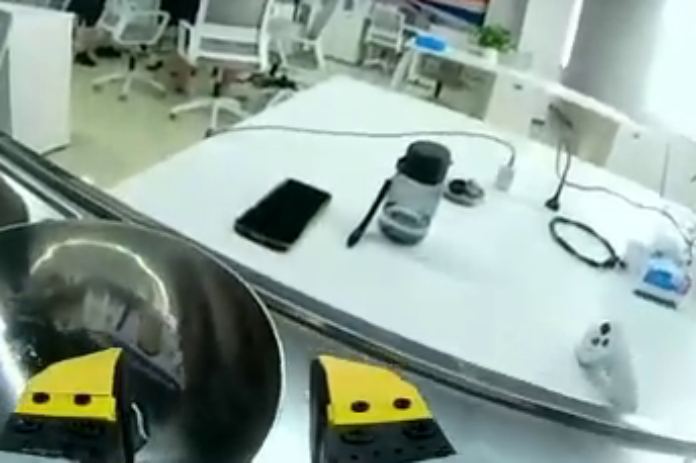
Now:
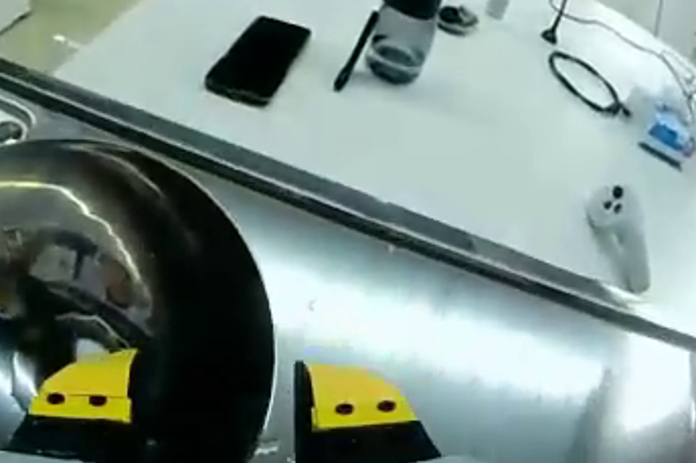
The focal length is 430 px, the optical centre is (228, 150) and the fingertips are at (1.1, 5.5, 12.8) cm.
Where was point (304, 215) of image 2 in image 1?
[313, 335]
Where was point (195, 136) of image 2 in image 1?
[226, 258]
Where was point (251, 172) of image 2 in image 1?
[274, 296]
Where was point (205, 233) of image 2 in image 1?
[236, 306]
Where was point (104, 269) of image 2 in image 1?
[146, 327]
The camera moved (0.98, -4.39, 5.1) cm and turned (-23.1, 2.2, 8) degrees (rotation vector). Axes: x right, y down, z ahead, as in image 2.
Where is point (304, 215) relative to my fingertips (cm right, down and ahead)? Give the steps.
In image 1: (313, 335)
Lens distortion: too large to triangulate
Estimated depth ≈ 29.2 cm
Right of the camera ≈ 5.3 cm
Down from the camera ≈ 4.5 cm
From the fingertips = (right, down, depth) - fingertips = (5.3, 4.5, 29.2) - (1.1, 5.5, 12.8) = (4.2, -1.0, 16.4) cm
Would closing now pinch that exact spot? no
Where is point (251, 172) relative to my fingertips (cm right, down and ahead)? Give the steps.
In image 1: (274, 296)
Lens distortion: too large to triangulate
Estimated depth ≈ 30.8 cm
Right of the camera = (x - centre x) × depth / focal length = (251 - 228) × 30.8 / 430 = 1.6 cm
Down from the camera = (y - centre y) × depth / focal length = (172 - 150) × 30.8 / 430 = 1.6 cm
From the fingertips = (right, down, depth) - fingertips = (1.6, 1.6, 30.8) - (1.1, 5.5, 12.8) = (0.5, -3.9, 18.0) cm
Would closing now pinch that exact spot? no
